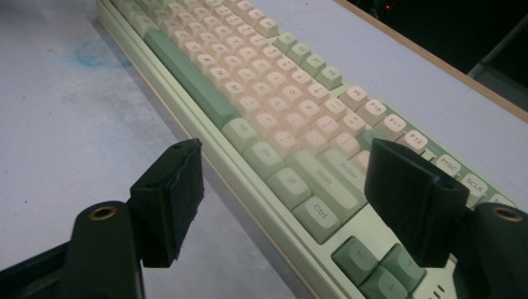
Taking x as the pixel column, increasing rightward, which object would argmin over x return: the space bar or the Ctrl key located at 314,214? the space bar
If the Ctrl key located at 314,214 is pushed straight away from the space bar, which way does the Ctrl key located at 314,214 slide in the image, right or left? right
